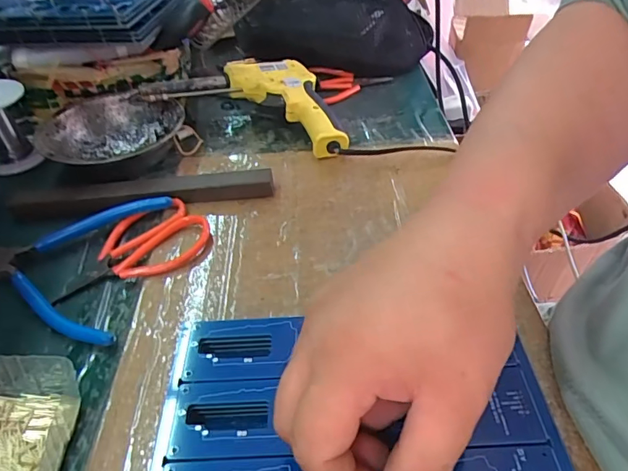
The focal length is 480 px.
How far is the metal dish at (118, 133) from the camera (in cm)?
44.8
